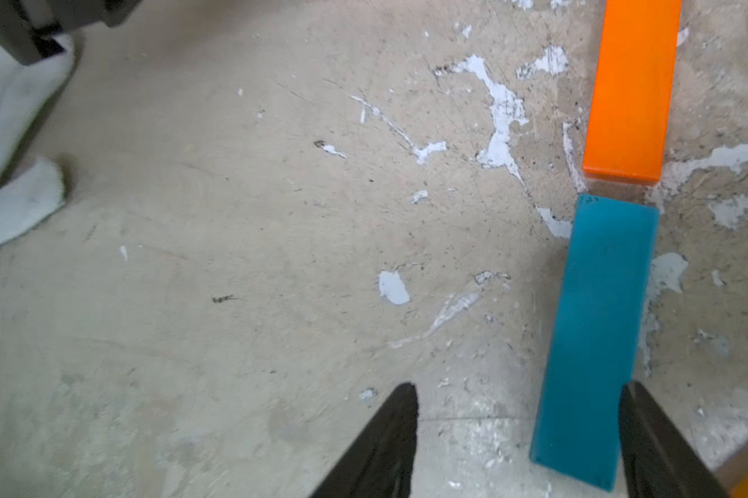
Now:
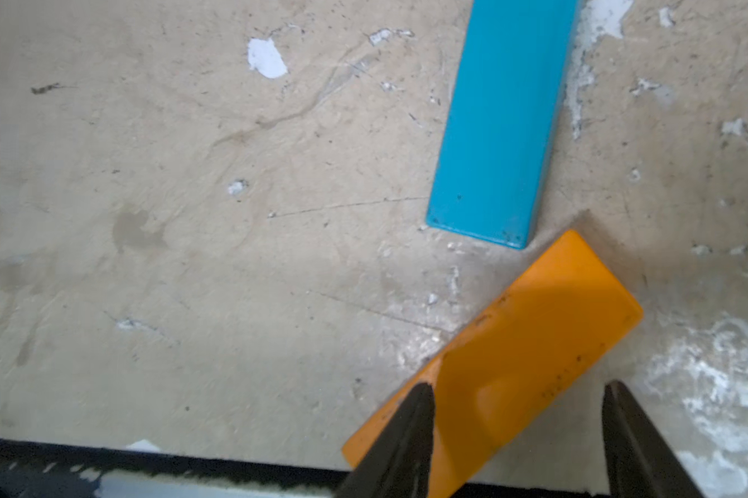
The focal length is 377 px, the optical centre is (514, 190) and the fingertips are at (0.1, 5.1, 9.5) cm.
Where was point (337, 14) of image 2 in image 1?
[449, 256]
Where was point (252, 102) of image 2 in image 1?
[382, 323]
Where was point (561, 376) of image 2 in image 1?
out of view
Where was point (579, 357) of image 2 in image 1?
out of view
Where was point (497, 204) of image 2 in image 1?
[591, 449]
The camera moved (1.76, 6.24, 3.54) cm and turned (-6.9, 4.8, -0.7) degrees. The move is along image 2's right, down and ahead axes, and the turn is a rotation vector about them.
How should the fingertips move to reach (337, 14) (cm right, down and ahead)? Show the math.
In image 1: (449, 256)
Lens distortion: small, but non-square pixels can throw off triangulation
Depth by eye ≈ 12.8 cm
Right of the camera ≈ -6.1 cm
Down from the camera ≈ -5.6 cm
From the fingertips = (right, down, depth) − fingertips = (-6.1, -5.6, 12.8) − (0.1, 5.1, 9.5) = (-6.2, -10.7, 3.3) cm
Between the fingers? no
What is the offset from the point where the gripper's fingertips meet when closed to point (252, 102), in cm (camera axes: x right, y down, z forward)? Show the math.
In image 1: (382, 323)
Lens distortion: small, but non-square pixels can throw off triangulation
Depth by eye ≈ 13.1 cm
Right of the camera ≈ -9.1 cm
Down from the camera ≈ -2.9 cm
From the fingertips = (right, down, depth) − fingertips = (-9.1, -2.9, 13.1) − (0.1, 5.1, 9.5) = (-9.2, -8.0, 3.6) cm
Between the fingers? no
